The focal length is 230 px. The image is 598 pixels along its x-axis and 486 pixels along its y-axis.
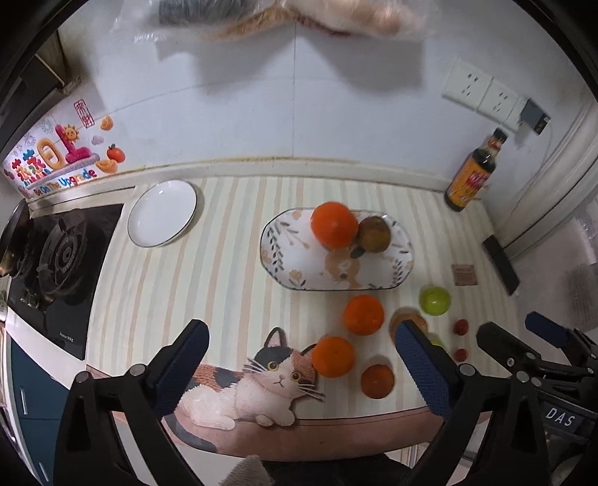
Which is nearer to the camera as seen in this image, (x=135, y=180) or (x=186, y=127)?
(x=186, y=127)

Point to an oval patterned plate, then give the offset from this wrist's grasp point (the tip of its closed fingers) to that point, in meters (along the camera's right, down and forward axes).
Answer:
(284, 258), offset (-0.029, -0.027, 0.268)

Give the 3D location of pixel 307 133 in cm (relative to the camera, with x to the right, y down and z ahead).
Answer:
(1.2, -23.4, 40.1)

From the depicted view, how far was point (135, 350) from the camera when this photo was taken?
1.031 ft

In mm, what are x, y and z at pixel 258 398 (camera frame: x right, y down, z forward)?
(-67, 223, 301)

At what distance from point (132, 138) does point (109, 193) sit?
0.222 m

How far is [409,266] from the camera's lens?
37.9cm

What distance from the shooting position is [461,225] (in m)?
0.462

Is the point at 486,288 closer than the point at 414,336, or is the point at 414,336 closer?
the point at 414,336

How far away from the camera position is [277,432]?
0.907 ft

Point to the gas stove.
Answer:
(60,258)

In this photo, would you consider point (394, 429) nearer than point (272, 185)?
Yes

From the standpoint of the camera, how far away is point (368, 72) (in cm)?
27.3

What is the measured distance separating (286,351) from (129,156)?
558mm

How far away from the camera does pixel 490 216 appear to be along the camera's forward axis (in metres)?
0.498

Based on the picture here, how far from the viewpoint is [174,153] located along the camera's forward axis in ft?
1.394

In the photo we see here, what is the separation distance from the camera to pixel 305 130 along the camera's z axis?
1.294 ft

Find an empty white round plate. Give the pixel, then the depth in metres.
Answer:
[163, 213], 0.434 metres

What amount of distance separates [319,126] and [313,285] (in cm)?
29.3

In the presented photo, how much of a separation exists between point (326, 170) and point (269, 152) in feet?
0.421

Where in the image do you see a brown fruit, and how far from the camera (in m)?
(375,234), 0.367 m
